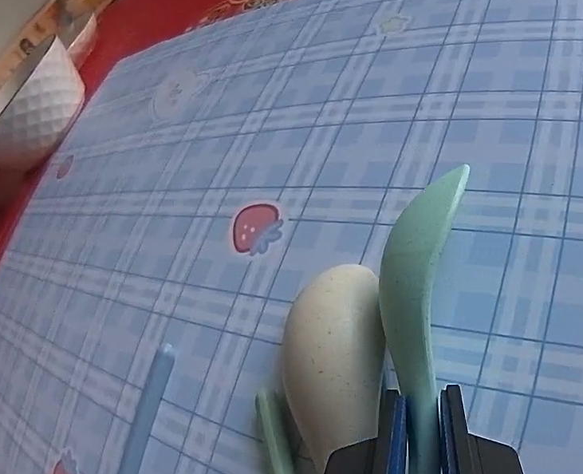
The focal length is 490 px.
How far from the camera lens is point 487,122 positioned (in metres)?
0.173

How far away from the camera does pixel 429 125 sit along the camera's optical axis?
0.615ft

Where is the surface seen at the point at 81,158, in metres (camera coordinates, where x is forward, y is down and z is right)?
(0.380, -0.067, -0.176)

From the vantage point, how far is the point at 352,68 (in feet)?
0.778

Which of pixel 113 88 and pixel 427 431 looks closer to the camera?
pixel 427 431

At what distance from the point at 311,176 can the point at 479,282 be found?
9.1 centimetres

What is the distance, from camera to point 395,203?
17.5cm

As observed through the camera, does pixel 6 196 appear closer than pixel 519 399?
No

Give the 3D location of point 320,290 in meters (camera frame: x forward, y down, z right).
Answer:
(0.156, 0.017, 0.009)

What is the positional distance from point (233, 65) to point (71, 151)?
0.620ft

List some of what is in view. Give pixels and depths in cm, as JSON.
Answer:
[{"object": "green chopstick", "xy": [274, 439], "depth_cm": 14.7}, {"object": "green spoon", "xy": [418, 319], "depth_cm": 11.5}, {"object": "cream spoon", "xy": [330, 351], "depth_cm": 13.9}]

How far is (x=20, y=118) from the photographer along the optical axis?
0.399 metres

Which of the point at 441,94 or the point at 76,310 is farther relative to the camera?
the point at 76,310

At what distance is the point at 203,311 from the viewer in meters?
0.203

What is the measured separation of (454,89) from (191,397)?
0.162 m

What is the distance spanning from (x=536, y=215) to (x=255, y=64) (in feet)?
0.682

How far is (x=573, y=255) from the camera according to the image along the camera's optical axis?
12.9 centimetres

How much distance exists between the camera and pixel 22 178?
0.472 metres
